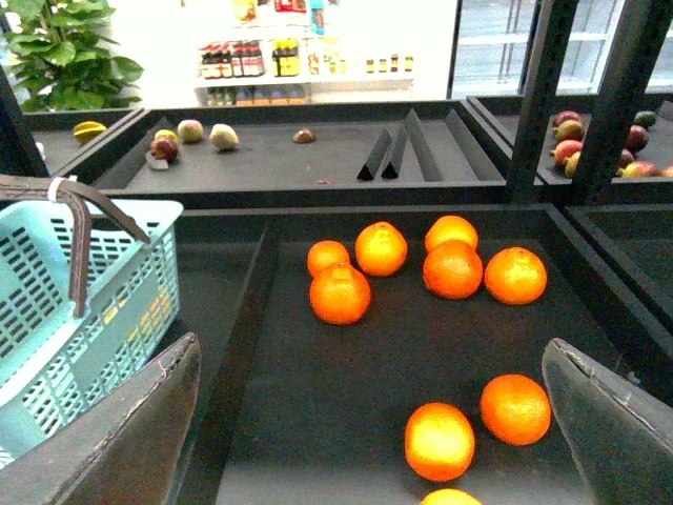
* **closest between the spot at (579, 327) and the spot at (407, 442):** spot at (407, 442)
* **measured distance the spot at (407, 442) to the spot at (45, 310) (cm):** 59.7
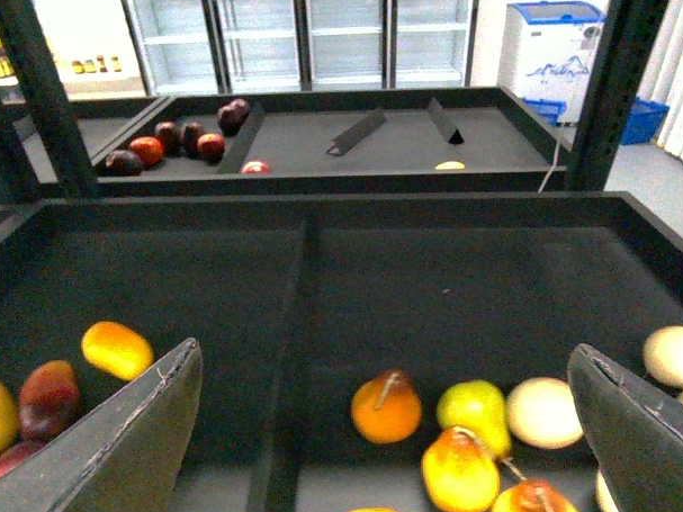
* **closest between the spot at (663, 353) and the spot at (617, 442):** spot at (617, 442)
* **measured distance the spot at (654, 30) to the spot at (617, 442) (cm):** 93.4
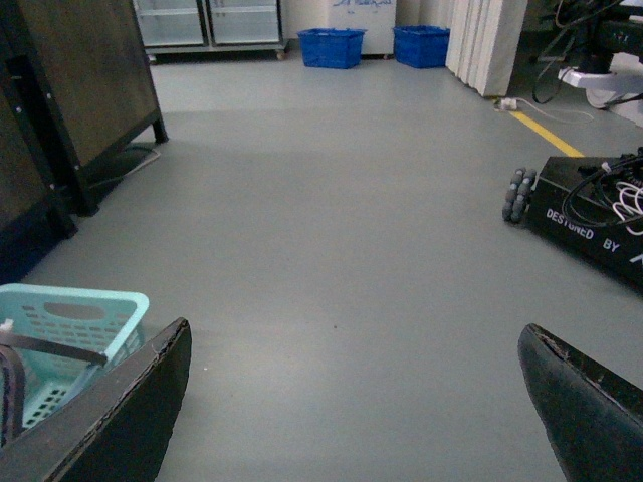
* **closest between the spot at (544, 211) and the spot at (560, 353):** spot at (560, 353)
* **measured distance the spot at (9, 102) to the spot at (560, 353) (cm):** 124.5
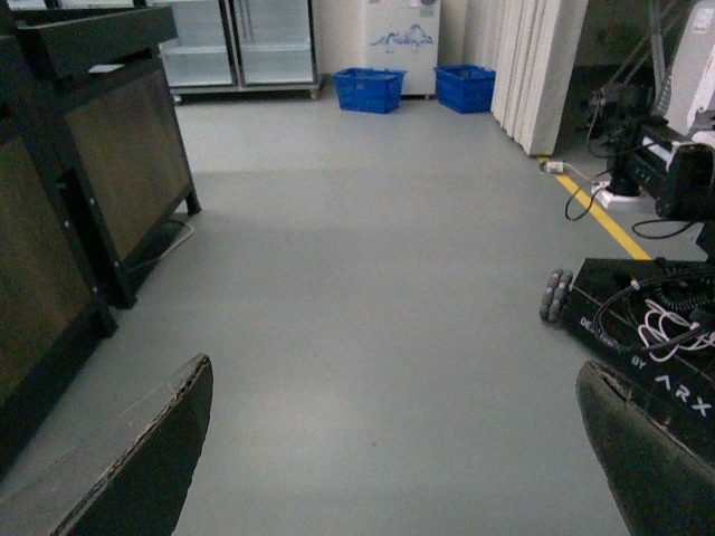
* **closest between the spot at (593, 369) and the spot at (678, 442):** spot at (678, 442)
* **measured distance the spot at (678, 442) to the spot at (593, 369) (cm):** 2.2
